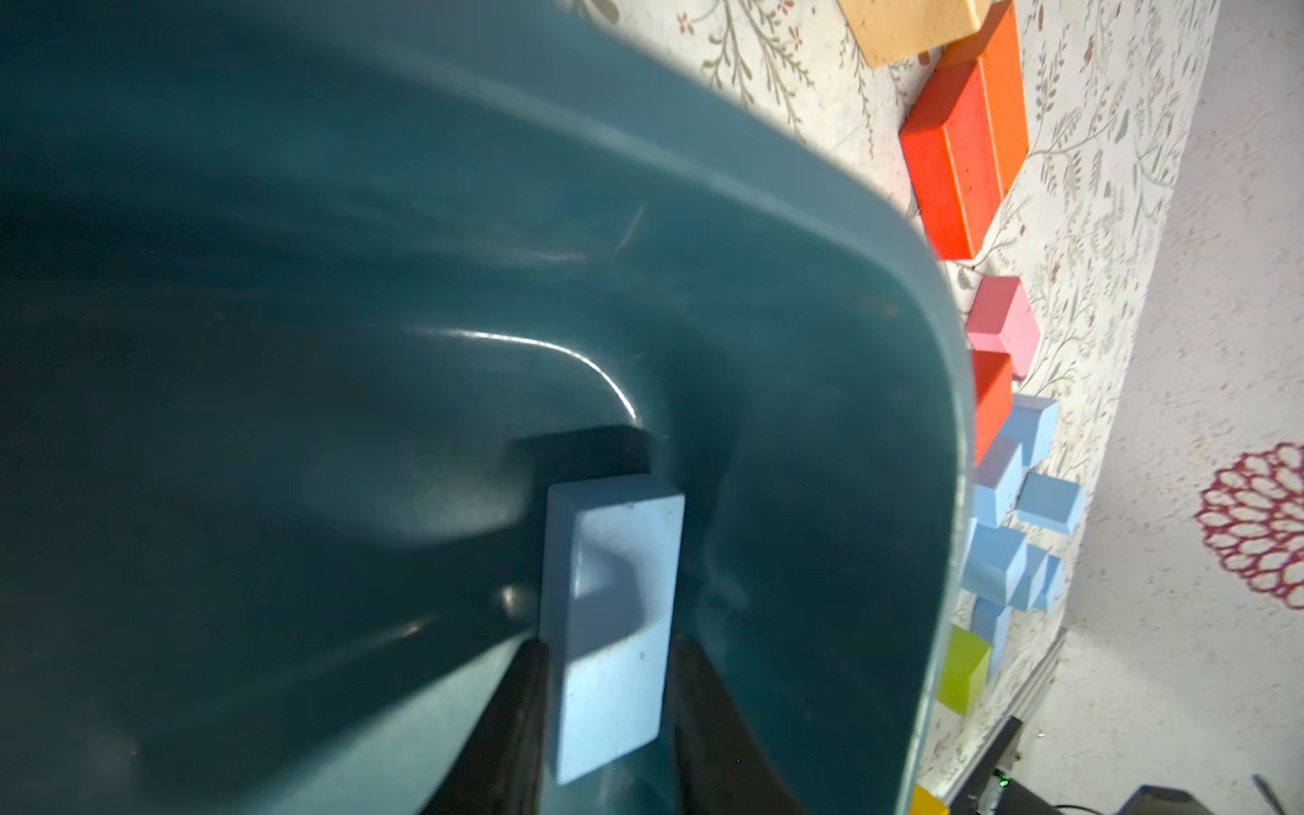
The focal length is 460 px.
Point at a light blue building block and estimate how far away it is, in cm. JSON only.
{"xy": [1053, 499], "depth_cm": 32.1}
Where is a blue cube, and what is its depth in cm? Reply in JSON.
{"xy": [998, 477], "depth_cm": 21.7}
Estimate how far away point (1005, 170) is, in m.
0.17
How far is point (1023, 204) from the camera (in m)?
0.22
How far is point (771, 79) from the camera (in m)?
0.12
